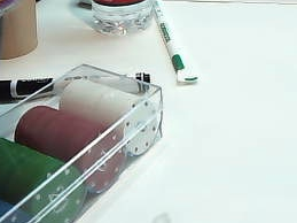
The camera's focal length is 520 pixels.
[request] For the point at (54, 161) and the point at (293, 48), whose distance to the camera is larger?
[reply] The point at (293, 48).
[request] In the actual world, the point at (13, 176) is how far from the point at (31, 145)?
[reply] About 4.0 centimetres.
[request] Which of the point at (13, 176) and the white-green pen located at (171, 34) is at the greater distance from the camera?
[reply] The white-green pen located at (171, 34).
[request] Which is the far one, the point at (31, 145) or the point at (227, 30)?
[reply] The point at (227, 30).
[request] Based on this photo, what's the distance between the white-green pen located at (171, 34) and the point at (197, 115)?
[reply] About 14.4 centimetres.
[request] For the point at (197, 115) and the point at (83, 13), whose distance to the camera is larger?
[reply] The point at (83, 13).
